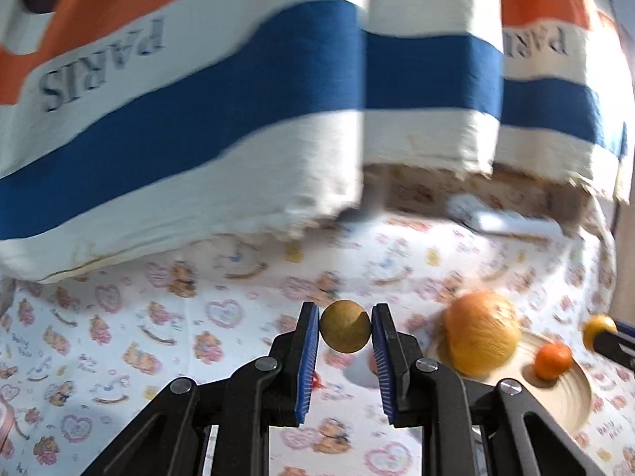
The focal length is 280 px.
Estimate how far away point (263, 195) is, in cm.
12.5
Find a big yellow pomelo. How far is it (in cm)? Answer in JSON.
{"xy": [482, 325], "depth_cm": 22.0}
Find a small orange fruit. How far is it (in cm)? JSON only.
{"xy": [554, 359], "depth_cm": 21.7}
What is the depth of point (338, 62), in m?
0.113
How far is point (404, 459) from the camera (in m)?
0.161
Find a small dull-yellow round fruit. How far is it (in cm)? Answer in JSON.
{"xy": [344, 321], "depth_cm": 11.6}
